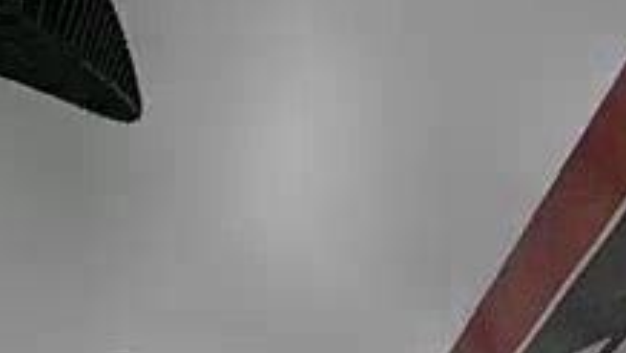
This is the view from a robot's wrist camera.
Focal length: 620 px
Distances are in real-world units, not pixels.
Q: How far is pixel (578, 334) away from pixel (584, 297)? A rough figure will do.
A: 59 centimeters
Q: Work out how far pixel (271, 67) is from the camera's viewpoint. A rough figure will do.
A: 34 centimeters
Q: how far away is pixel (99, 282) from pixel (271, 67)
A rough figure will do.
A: 16 centimeters
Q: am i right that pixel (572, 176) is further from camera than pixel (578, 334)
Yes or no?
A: no
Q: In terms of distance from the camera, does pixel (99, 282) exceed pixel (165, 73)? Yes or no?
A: yes
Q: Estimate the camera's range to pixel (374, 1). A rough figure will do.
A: 35 centimeters
